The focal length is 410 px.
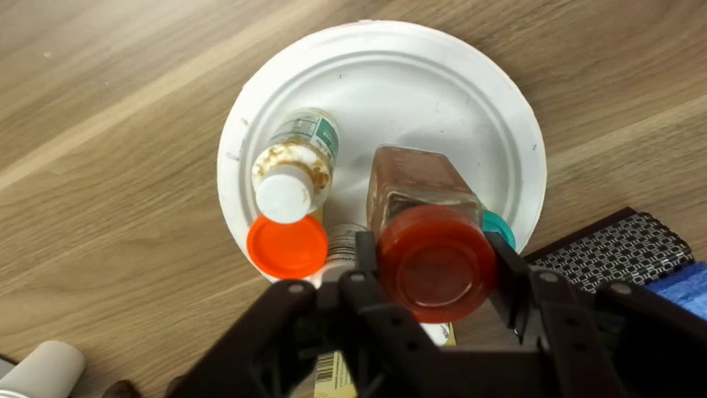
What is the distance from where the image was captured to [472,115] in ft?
0.855

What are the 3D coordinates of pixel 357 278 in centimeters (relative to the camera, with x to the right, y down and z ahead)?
(0.1, 2.4, 12.4)

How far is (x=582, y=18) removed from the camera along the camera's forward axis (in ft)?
0.781

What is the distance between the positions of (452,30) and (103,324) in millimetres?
378

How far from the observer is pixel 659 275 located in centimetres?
24.4

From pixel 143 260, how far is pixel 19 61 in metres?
0.162

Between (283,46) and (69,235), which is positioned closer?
(283,46)

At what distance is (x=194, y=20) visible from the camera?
0.811 ft

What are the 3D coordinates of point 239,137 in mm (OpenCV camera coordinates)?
(-74, -41, 259)

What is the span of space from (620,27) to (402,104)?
134 mm

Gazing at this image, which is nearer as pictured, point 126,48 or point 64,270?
point 126,48

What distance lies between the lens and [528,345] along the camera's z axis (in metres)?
0.112

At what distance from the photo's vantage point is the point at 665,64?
0.813 feet

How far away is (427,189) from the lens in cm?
17.1

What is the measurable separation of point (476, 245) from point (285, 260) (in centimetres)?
14.5

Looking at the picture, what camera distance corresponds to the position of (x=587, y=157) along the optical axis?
0.276 meters

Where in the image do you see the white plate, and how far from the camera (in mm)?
[386,42], 230 mm

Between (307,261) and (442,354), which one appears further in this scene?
(307,261)
